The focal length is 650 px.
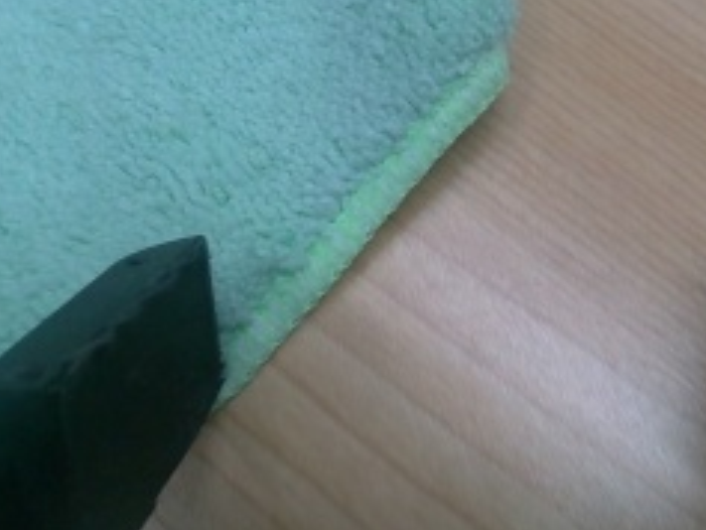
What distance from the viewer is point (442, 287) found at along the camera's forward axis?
10.5cm

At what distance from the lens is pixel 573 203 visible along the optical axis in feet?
0.35

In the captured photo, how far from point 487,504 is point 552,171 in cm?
5.5

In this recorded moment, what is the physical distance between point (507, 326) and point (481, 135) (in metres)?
0.03

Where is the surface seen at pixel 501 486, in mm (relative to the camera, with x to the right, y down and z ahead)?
(22, 32, 94)

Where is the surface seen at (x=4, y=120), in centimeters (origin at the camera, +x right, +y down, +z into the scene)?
(-5.5, -2.3, 11.0)

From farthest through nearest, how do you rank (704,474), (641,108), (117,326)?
(641,108), (704,474), (117,326)

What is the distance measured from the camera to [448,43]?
3.87 inches

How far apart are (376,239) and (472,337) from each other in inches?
0.85

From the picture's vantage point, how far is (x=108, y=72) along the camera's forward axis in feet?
0.36

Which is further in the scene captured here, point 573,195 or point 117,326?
point 573,195

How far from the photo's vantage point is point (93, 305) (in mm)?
73

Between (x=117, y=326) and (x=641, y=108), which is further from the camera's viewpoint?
(x=641, y=108)

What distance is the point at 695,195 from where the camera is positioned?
0.10m

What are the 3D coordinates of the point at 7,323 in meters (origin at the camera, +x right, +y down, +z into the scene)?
(-0.048, 0.008, 0.098)

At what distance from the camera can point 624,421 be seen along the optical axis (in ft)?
0.31

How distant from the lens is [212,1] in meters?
0.11

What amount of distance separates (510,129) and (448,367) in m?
0.04

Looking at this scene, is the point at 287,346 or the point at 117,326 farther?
the point at 287,346

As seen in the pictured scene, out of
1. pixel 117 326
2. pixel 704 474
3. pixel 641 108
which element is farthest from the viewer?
pixel 641 108

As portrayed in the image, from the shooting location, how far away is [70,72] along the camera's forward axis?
0.11 metres

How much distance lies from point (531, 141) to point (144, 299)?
71 mm
